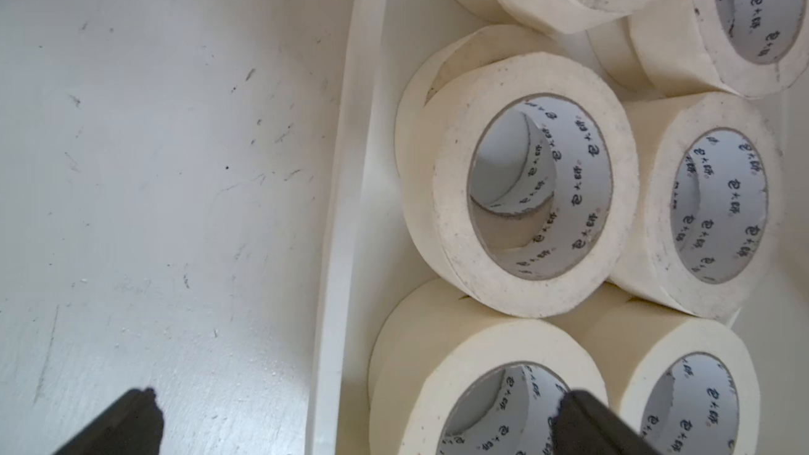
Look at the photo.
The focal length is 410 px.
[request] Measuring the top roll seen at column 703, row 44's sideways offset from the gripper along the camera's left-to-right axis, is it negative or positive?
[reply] positive
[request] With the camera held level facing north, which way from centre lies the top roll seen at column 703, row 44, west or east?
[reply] east
